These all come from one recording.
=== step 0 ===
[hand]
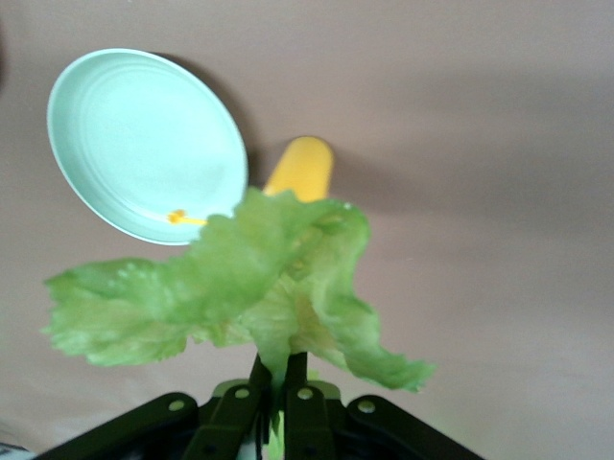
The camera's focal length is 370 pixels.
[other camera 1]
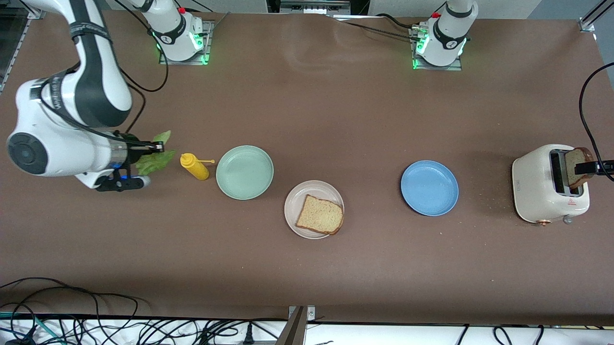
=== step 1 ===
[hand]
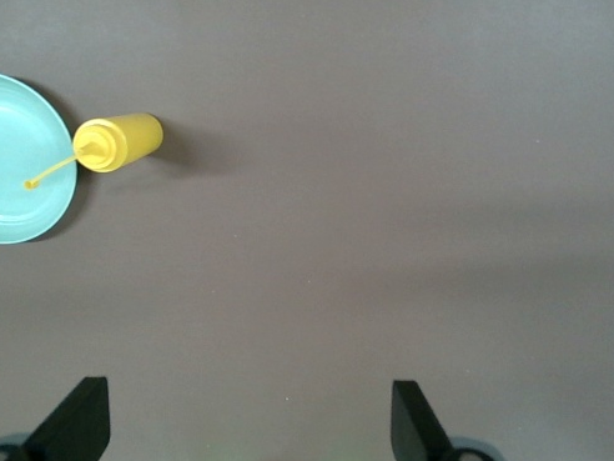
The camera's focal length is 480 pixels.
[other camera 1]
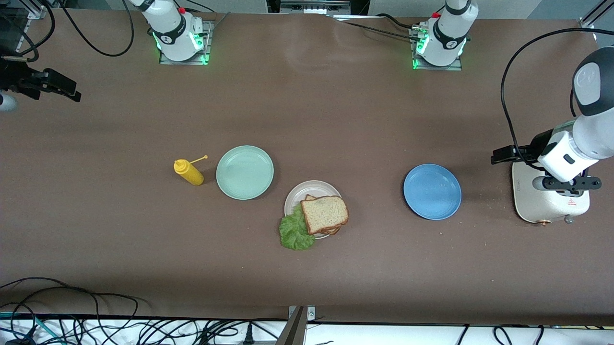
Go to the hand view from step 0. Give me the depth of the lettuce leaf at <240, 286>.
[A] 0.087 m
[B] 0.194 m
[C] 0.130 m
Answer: C
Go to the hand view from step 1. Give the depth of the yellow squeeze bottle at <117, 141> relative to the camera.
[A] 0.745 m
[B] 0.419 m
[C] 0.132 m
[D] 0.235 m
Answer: B
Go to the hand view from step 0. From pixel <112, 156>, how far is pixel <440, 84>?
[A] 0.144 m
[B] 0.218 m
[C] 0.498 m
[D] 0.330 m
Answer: D
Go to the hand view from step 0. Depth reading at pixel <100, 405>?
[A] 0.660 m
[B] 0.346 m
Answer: A
